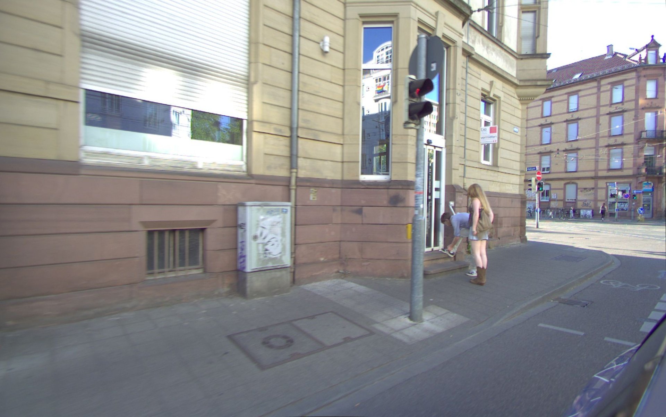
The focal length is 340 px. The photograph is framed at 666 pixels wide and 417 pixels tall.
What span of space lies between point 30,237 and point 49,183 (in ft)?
1.92

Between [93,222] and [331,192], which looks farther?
[331,192]

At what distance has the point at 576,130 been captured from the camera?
44.0m

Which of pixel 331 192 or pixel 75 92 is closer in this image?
pixel 75 92

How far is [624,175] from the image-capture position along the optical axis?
130 ft

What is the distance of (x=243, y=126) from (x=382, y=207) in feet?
9.24

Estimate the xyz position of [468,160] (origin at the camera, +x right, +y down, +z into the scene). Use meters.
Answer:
(4.02, -1.22, 9.87)

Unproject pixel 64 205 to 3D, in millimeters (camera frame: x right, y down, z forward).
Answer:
(-2971, 14, 3870)

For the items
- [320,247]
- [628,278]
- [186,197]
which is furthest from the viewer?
[628,278]

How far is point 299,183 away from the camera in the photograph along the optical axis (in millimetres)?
5808

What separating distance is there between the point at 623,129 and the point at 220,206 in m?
50.6

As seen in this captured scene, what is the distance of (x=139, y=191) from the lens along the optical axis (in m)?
4.35

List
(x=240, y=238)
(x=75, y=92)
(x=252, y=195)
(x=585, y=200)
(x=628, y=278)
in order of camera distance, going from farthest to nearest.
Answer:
(x=585, y=200)
(x=628, y=278)
(x=252, y=195)
(x=240, y=238)
(x=75, y=92)

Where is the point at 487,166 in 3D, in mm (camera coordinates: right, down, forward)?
(4904, -1137, 10605)

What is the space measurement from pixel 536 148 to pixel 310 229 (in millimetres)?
51634

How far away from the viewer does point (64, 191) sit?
3.86 m

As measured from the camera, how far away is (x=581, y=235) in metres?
15.7

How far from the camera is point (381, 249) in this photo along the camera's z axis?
6412 mm

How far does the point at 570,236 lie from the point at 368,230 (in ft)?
44.7

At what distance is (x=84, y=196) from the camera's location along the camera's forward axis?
3981 mm

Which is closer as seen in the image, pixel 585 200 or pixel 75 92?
pixel 75 92

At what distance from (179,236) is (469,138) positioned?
8212mm

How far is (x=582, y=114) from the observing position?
43181mm
